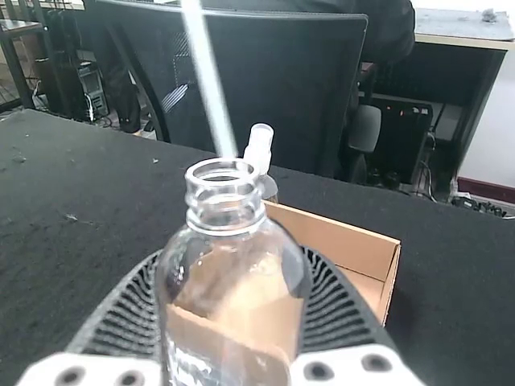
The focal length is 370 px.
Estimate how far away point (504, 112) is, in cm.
149.1
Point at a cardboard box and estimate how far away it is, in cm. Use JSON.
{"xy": [365, 255], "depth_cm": 33.2}
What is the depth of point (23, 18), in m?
1.799
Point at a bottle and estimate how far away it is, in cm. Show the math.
Location: (233, 273)
Edges: (156, 272), (310, 272)
Apparent span = 310 - 156 = 154 px
Physical span ~ 4.5 cm
Depth = focal length * physical span / apparent span = 370 * 4.5 / 154 = 10.8 cm
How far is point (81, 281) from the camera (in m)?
0.340
